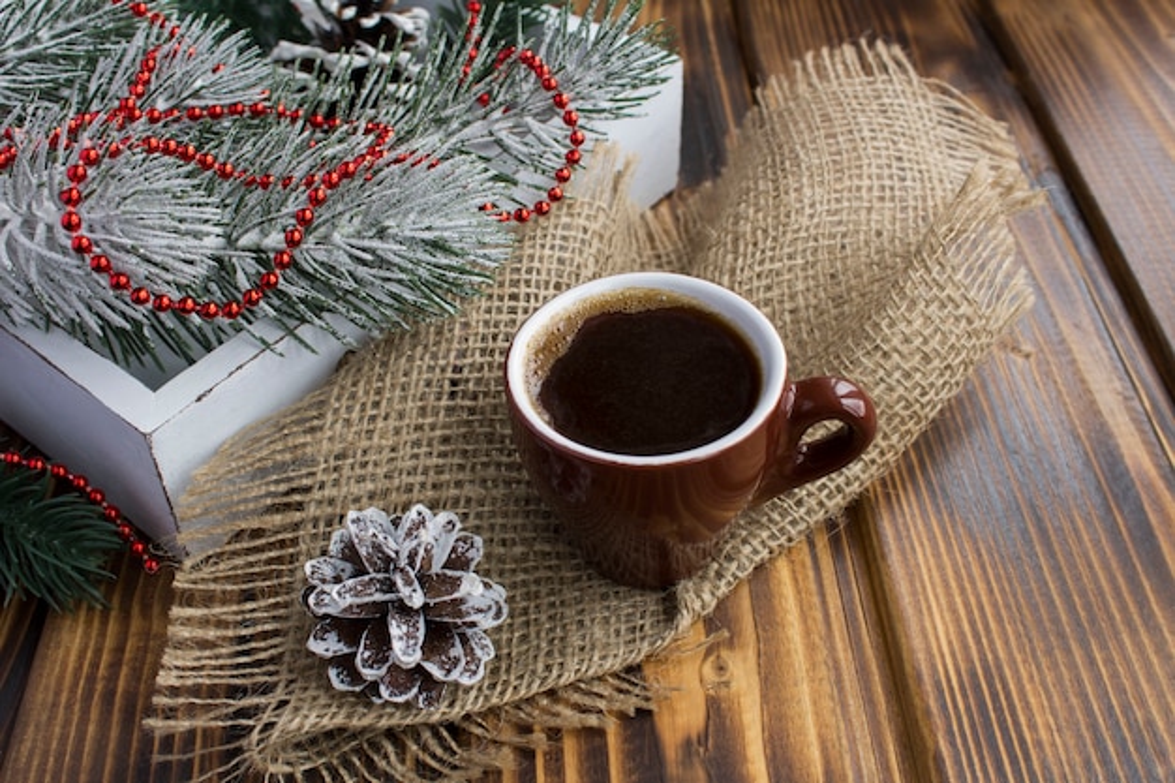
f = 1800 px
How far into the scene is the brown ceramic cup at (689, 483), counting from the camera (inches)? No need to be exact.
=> Measured from the camera, the brown ceramic cup at (689, 483) is 16 inches away.
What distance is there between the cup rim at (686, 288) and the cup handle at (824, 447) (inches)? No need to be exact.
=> The estimated distance from the cup handle at (824, 447) to the cup rim at (686, 288) is 2 inches.
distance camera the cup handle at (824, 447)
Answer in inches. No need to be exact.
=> Measured from the camera, the cup handle at (824, 447) is 17 inches away.
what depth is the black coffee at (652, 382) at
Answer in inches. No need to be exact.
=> The black coffee at (652, 382) lies at roughly 17 inches from the camera.
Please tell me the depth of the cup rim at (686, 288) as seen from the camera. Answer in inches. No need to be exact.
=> The cup rim at (686, 288) is at a depth of 18 inches.
